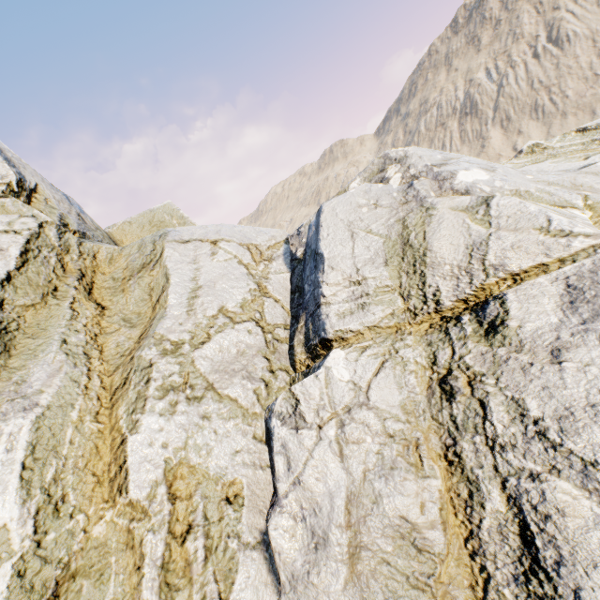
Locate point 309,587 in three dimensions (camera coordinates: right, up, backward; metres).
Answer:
(0.11, -3.20, -3.34)

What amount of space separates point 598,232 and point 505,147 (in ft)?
186

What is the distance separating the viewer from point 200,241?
23.8 ft

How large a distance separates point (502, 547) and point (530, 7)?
84741mm

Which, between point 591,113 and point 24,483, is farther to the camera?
point 591,113

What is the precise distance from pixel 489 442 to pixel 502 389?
0.59 meters

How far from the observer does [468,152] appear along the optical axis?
5284cm

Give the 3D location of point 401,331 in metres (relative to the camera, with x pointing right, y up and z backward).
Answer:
(1.54, -0.48, -4.54)

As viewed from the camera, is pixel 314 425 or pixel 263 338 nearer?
pixel 314 425

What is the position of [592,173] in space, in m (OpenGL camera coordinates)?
(5.52, 2.38, -5.66)

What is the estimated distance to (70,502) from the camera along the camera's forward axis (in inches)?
142

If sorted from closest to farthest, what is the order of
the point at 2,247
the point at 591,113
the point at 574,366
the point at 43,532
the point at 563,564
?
the point at 563,564 < the point at 574,366 < the point at 43,532 < the point at 2,247 < the point at 591,113

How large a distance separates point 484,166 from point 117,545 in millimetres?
8205

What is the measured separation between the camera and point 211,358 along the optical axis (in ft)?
17.7

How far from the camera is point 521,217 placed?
13.2 ft

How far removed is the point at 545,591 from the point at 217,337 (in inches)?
202

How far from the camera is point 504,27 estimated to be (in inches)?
2272

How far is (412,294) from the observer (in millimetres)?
4609

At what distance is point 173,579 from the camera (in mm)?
3318

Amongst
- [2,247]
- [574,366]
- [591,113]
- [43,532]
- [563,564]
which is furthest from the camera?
[591,113]

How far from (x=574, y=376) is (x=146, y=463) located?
5.07m

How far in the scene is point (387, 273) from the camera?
4.96 metres

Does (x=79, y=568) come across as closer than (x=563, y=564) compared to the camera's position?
No
